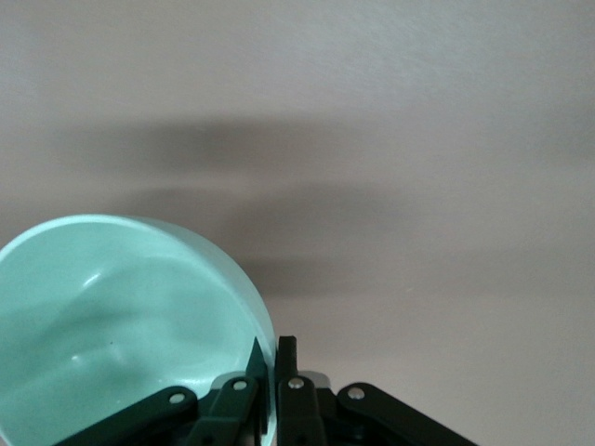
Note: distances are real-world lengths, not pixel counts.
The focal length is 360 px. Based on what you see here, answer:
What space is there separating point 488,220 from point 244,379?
187mm

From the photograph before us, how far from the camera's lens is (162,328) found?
178mm

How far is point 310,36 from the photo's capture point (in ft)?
0.649

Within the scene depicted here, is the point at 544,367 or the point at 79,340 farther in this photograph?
the point at 544,367

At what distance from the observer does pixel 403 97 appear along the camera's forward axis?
0.207 m

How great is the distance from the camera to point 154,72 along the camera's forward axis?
20.6 cm

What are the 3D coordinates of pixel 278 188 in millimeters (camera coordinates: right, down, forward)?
(-14, -23, 227)

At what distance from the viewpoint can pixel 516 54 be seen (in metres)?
0.198

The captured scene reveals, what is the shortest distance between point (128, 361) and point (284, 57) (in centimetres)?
18.2

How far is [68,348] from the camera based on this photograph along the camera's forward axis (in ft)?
0.550

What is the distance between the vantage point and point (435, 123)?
0.694 ft

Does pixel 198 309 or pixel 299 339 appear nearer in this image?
pixel 198 309

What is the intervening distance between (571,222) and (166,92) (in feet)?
0.866

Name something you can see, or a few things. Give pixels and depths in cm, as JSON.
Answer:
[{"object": "bowl", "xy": [122, 317], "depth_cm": 17.5}]

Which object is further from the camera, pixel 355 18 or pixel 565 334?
pixel 565 334

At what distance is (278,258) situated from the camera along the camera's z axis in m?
0.243

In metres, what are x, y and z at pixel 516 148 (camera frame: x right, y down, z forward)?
(0.130, -0.046, 0.215)

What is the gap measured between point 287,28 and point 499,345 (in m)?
0.257
